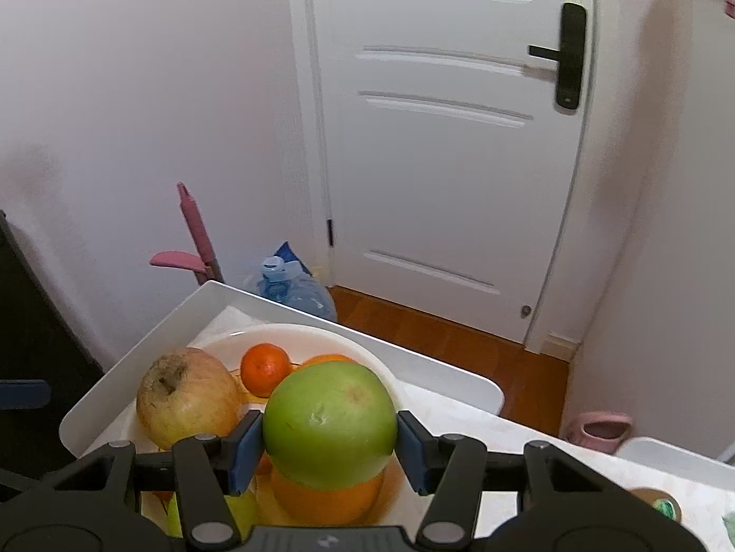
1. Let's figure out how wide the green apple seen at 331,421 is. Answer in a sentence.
I'd say 4 centimetres.
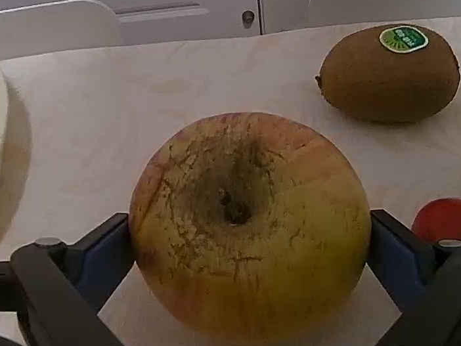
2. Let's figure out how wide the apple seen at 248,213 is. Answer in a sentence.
I'd say 7 centimetres.
